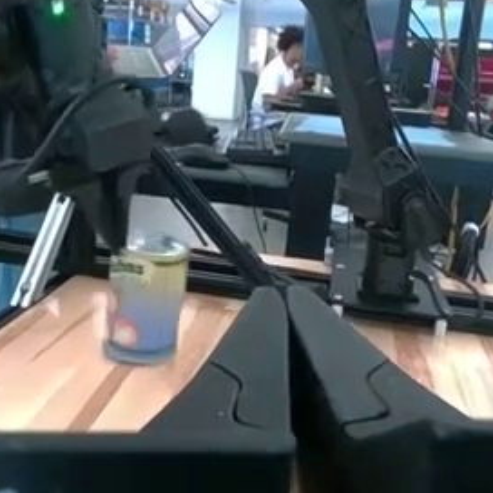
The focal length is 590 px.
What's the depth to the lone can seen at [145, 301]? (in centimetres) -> Around 50.0 centimetres.
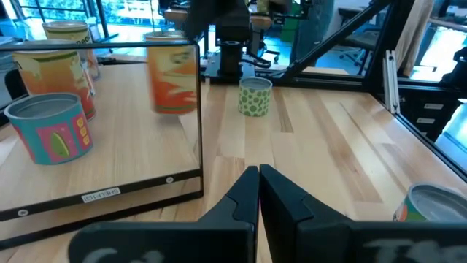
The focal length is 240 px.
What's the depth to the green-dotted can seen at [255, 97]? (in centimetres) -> Around 44.1 centimetres.
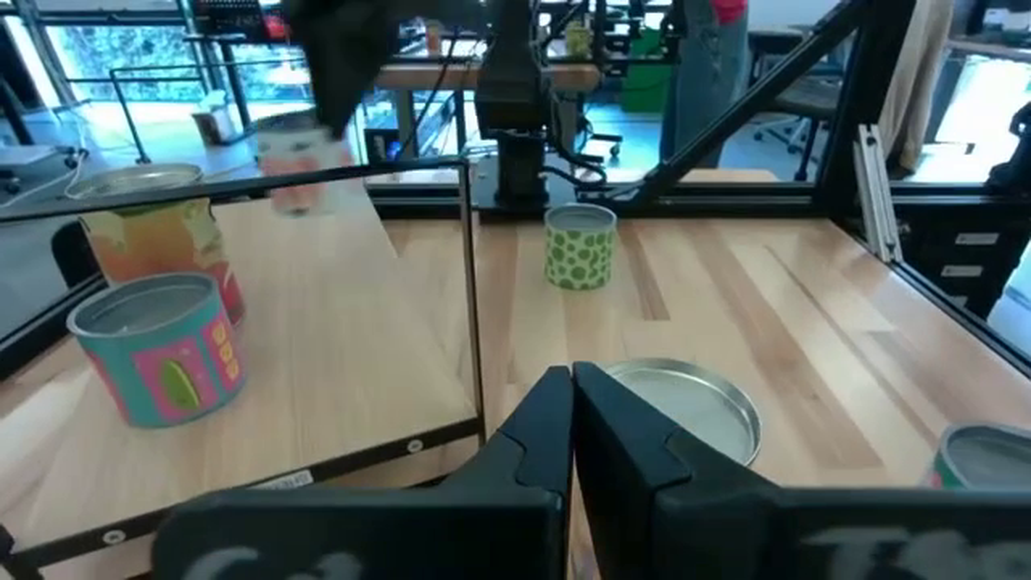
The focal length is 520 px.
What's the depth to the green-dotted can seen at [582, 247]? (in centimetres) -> Around 44.9 centimetres.
